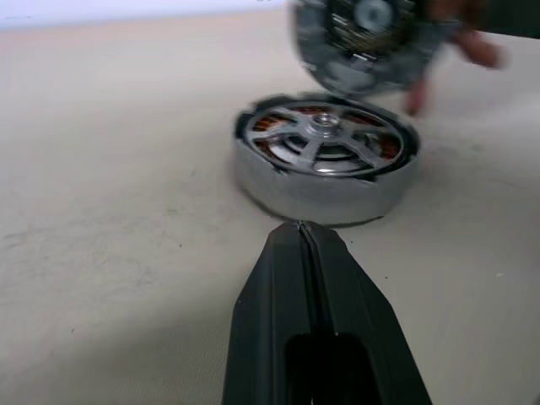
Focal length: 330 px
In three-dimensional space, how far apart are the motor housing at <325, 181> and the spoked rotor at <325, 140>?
Around 2.7 cm.
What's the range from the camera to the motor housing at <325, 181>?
14.4 cm or so.
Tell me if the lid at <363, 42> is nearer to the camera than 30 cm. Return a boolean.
True
